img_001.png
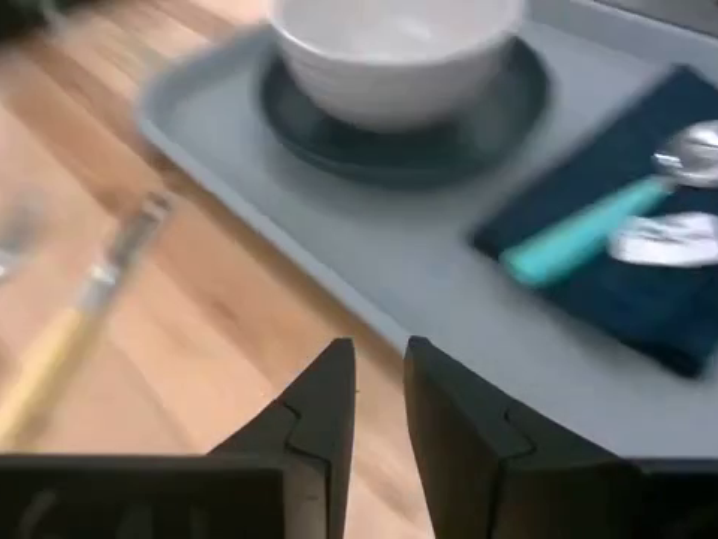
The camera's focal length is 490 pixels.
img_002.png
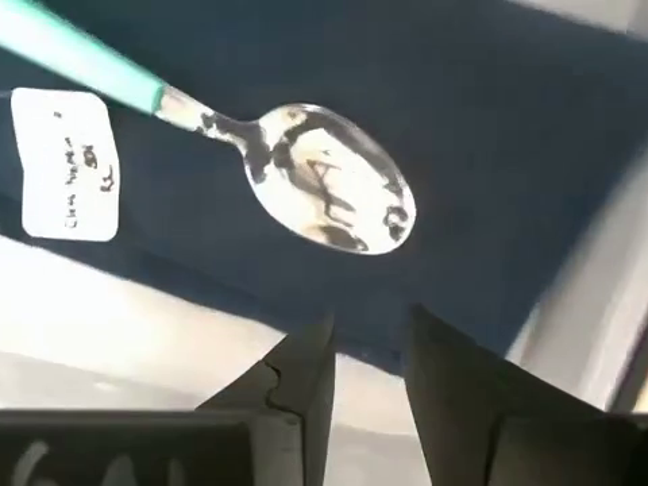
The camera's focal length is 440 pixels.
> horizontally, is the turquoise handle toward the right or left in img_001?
right
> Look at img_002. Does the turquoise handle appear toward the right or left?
left
